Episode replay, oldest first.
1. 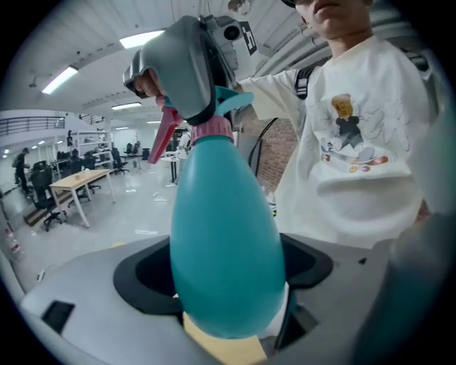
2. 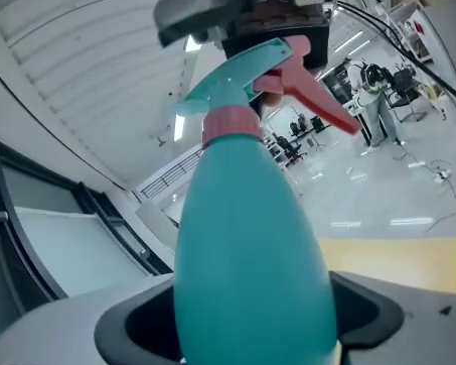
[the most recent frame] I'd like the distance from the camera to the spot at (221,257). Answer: Depth: 6.6 centimetres.
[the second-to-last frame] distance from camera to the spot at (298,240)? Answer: Roughly 7.3 centimetres from the viewpoint.
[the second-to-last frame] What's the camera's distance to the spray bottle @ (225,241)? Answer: About 5.9 centimetres from the camera.
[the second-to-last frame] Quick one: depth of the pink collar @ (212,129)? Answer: Roughly 8.8 centimetres from the viewpoint.
